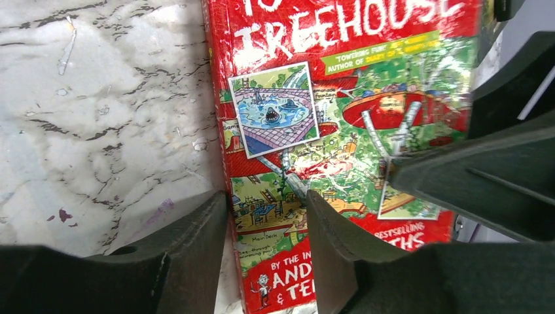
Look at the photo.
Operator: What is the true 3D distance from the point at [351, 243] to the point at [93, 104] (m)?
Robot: approx. 0.105 m
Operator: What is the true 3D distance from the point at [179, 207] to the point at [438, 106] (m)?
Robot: approx. 0.146 m
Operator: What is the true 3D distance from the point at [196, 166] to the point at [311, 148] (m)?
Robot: approx. 0.058 m
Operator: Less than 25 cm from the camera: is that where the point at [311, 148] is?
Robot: yes
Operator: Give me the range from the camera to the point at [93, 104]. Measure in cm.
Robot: approx. 10.7 cm
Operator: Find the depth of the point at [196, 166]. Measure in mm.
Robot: approx. 140 mm
